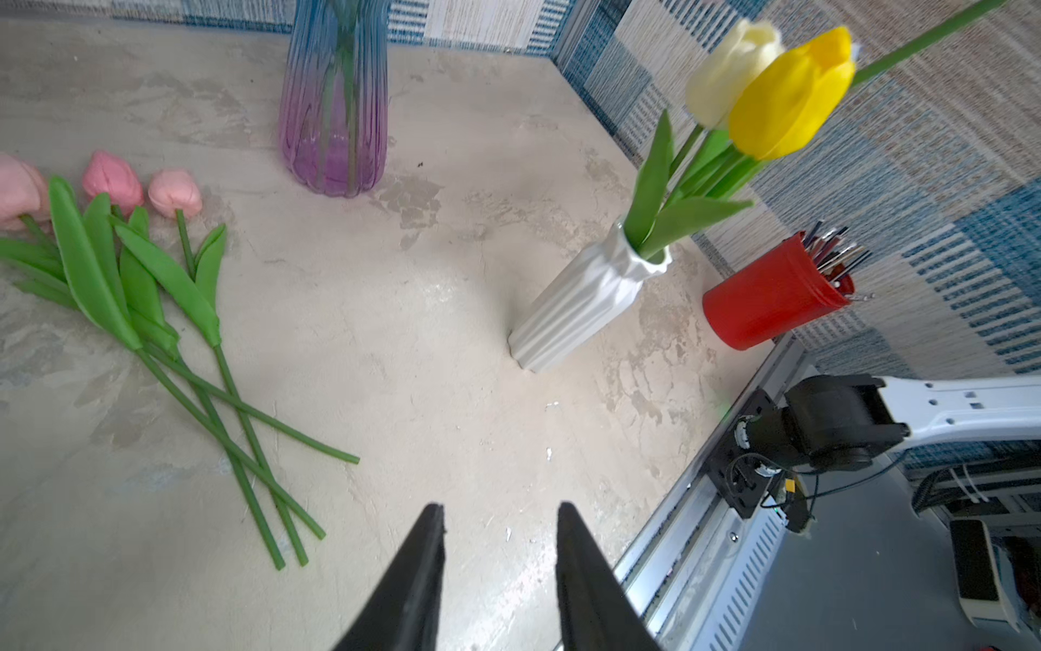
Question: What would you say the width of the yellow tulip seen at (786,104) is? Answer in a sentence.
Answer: It measures about 3.0 cm.

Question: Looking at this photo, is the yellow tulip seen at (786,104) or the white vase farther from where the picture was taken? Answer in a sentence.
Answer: The farther one is the white vase.

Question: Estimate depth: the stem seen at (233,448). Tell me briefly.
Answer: 26.0 cm or so.

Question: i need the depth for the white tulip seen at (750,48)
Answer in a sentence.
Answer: I'd estimate 16.1 cm.

